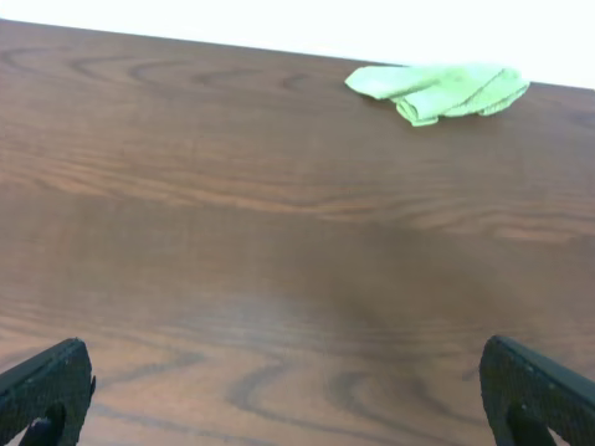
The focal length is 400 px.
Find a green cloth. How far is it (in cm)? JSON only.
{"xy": [452, 91], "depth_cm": 61.0}
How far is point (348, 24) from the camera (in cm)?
66.5
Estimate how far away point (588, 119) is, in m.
0.658
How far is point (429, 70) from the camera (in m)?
0.630
